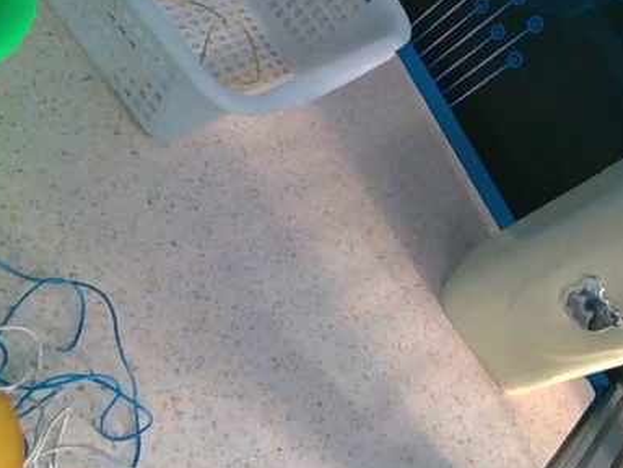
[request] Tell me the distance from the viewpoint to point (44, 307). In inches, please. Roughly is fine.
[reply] About 13 in
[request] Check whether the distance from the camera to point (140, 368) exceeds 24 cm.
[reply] Yep
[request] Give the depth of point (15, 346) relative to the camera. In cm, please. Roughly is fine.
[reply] About 32 cm
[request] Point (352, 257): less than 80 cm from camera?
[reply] Yep
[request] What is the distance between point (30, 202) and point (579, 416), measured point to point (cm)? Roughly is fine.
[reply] About 54 cm
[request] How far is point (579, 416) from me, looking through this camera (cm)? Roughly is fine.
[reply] About 62 cm
